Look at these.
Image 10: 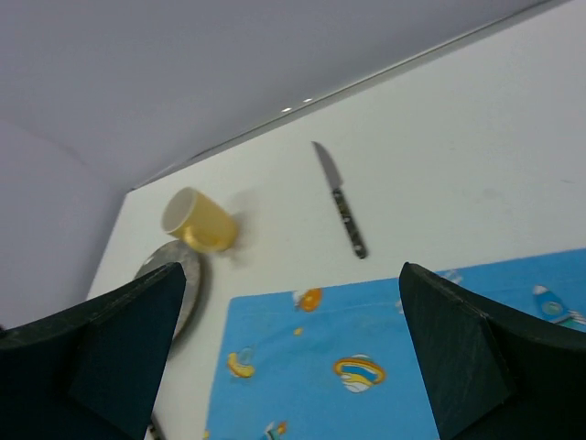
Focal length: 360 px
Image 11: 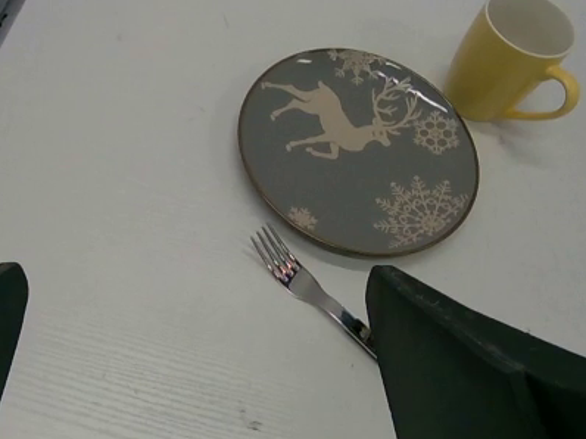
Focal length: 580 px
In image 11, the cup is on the right.
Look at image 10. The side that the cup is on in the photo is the left.
